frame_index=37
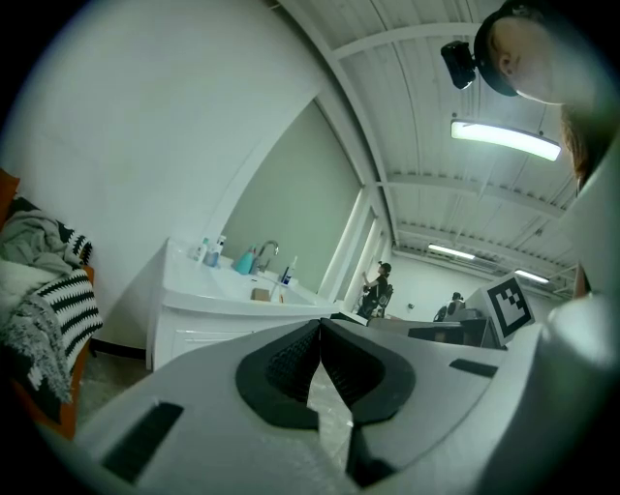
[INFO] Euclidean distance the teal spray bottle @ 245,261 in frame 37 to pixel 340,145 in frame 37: 1.83 m
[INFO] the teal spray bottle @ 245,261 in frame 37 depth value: 0.82 m
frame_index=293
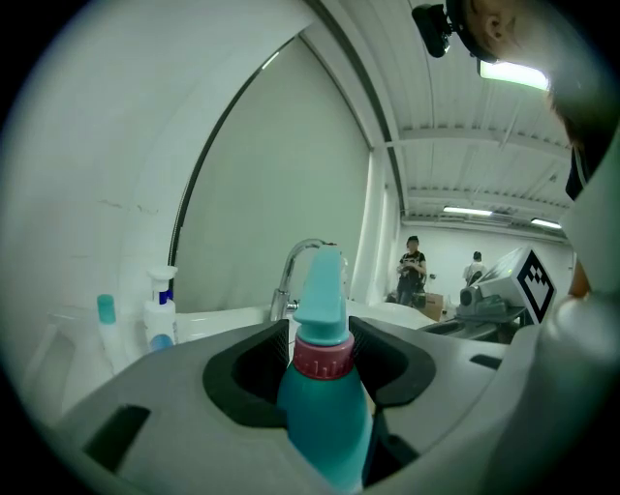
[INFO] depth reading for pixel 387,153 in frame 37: 1.88 m
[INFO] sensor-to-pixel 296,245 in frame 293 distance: 0.38 m
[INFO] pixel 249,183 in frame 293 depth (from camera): 0.52 m
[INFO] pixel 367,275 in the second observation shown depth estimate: 1.55 m
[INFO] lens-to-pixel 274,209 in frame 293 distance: 0.64 m
